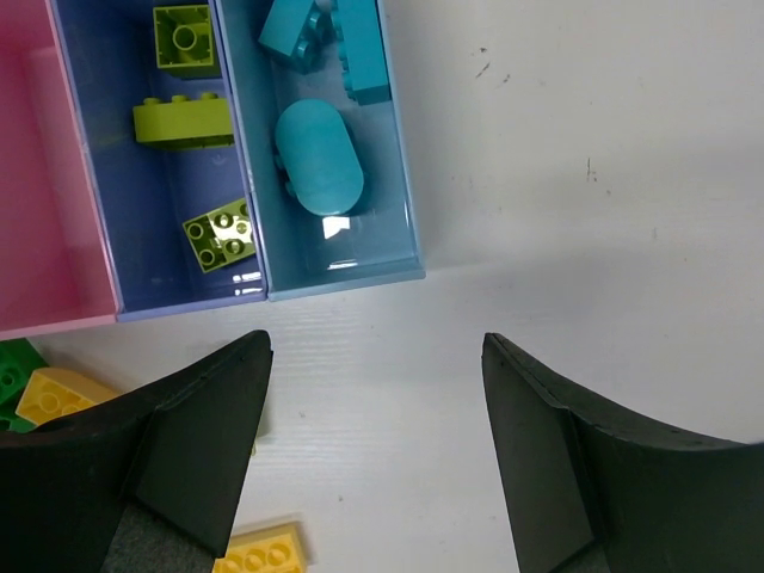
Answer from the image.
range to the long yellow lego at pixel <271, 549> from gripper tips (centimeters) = 22.6
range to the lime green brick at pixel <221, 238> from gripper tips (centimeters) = 15.5
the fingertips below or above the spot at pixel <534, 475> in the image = above
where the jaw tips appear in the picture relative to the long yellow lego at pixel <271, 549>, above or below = above
